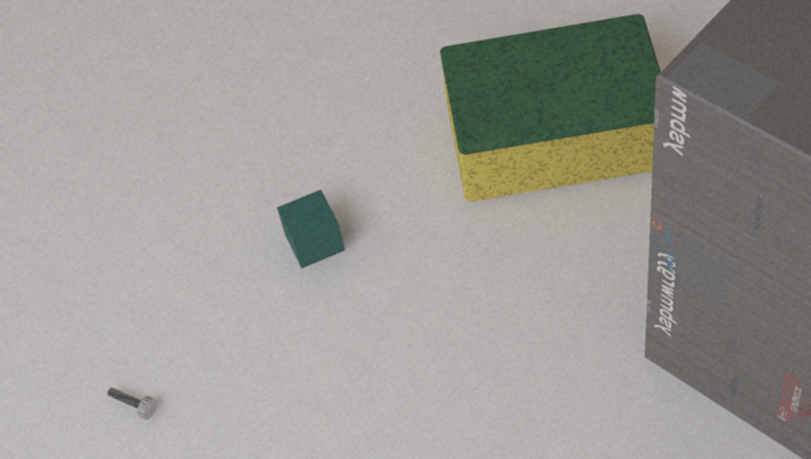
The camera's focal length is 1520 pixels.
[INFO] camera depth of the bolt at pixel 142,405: 62 cm
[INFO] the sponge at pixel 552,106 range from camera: 65 cm
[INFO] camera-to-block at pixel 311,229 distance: 65 cm
